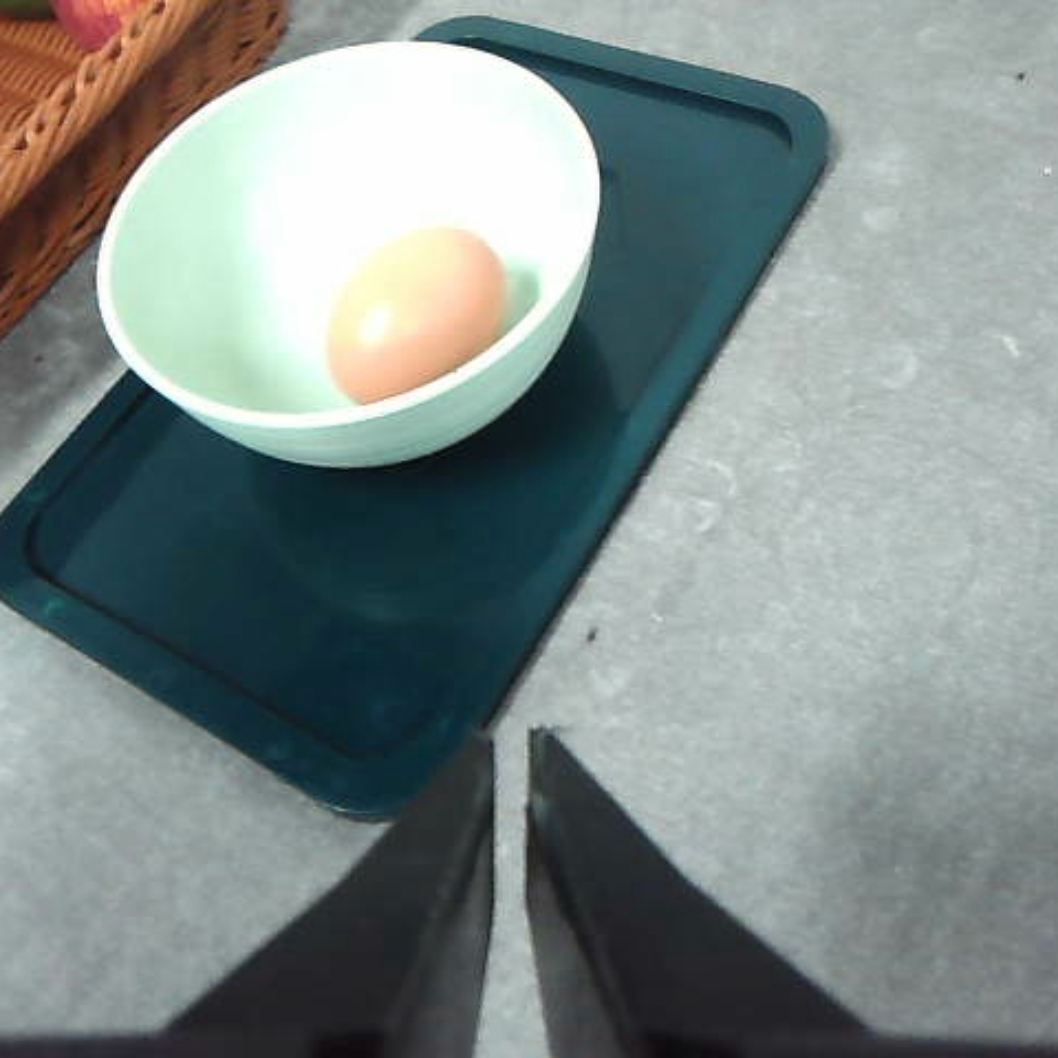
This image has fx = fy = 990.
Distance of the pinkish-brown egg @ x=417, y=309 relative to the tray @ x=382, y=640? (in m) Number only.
0.088
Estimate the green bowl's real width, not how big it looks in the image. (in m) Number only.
0.130
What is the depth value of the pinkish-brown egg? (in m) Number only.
0.264
